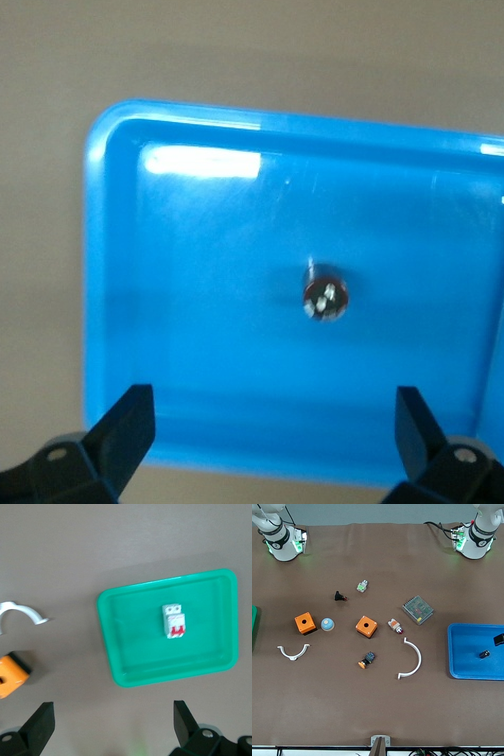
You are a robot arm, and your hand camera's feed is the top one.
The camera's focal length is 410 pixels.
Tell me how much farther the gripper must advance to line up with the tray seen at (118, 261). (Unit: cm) To be level with the tray seen at (118, 261), the gripper must still advance 14.0 cm.
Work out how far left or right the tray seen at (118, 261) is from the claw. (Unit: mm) The side offset from the fingertips to the tray seen at (118, 261) works out to 123 mm left.
